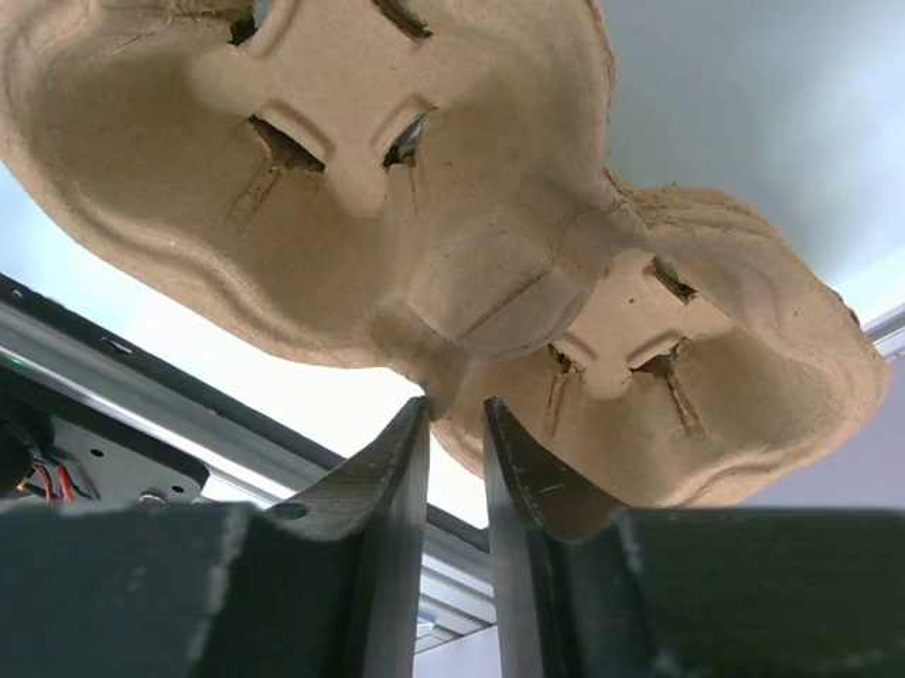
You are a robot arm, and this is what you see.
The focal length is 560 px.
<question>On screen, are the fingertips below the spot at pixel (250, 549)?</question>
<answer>no</answer>
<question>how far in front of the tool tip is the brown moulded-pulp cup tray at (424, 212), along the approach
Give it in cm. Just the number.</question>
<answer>1.9</answer>
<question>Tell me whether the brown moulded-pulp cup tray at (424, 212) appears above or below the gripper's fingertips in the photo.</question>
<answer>above</answer>
